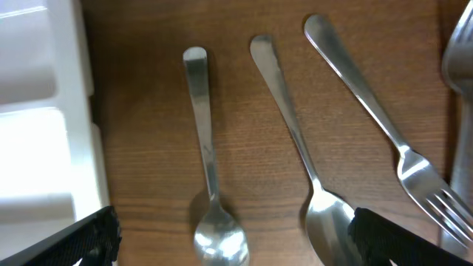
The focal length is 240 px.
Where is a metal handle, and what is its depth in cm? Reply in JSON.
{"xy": [319, 30], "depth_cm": 18.2}
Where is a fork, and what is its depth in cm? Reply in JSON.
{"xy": [429, 191], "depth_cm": 17.7}
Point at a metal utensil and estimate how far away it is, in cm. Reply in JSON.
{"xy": [220, 244], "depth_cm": 18.6}
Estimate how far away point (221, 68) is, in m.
0.190
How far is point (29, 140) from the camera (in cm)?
20.4
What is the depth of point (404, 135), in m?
0.179
